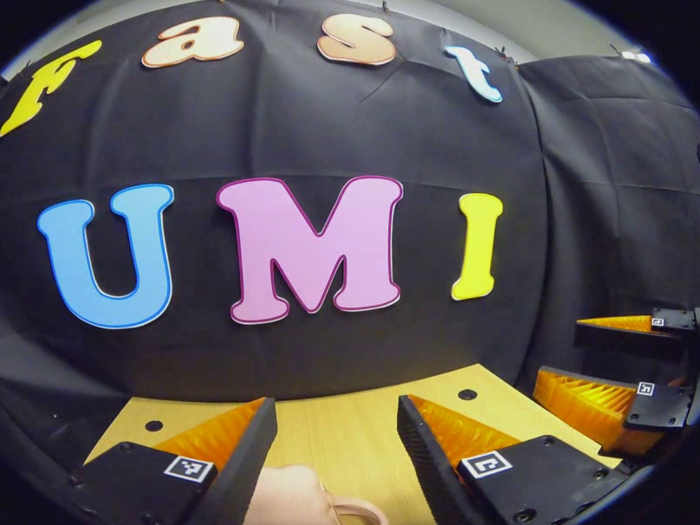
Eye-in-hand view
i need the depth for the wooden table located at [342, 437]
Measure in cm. 50.9
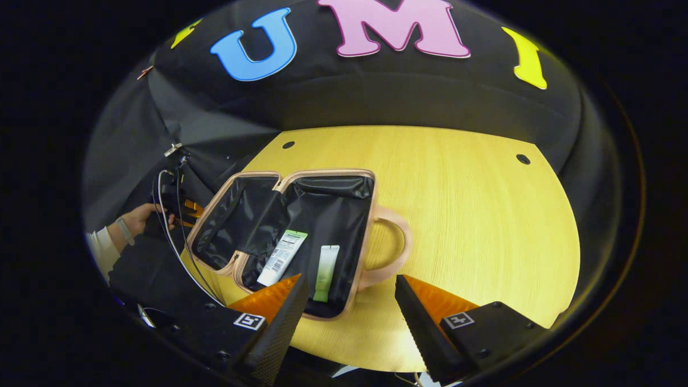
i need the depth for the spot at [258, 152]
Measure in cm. 84.6
